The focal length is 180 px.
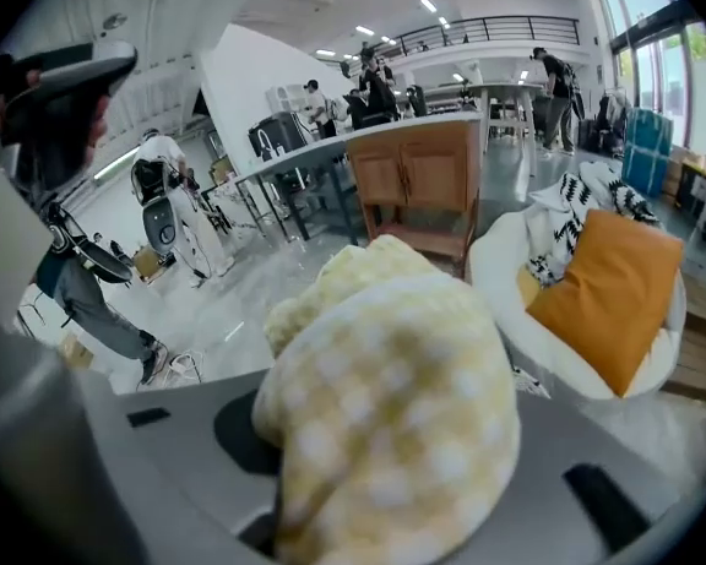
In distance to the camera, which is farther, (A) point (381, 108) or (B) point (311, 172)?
(A) point (381, 108)

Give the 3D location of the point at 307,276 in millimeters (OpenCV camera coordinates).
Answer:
(-347, -45, 1369)

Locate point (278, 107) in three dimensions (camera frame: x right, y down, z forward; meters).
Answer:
(-1.452, -3.337, 2.528)

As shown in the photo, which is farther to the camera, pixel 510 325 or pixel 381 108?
pixel 381 108

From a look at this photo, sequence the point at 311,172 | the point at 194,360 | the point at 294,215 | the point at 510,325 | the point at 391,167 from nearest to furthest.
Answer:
the point at 510,325
the point at 391,167
the point at 194,360
the point at 311,172
the point at 294,215

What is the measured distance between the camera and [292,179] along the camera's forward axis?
2.043 metres

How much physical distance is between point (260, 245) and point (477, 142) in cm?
228.5

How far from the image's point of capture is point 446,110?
3.262 metres

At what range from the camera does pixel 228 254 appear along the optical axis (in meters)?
2.259

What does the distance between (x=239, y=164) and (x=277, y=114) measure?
833mm

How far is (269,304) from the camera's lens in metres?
1.247

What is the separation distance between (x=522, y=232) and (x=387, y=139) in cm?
76.2

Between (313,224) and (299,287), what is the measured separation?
1.081 m

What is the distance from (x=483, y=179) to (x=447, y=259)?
0.780 meters

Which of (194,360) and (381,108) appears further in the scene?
(381,108)

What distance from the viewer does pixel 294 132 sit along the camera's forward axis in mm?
1926

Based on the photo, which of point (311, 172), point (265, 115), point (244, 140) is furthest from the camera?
point (265, 115)

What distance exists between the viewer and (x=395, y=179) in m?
0.783

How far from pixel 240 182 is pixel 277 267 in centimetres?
120.0

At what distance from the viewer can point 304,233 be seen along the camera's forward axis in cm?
178.6

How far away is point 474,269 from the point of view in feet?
2.284

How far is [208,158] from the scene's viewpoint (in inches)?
124.55

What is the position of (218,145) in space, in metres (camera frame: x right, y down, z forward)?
(-2.939, -2.919, 2.858)
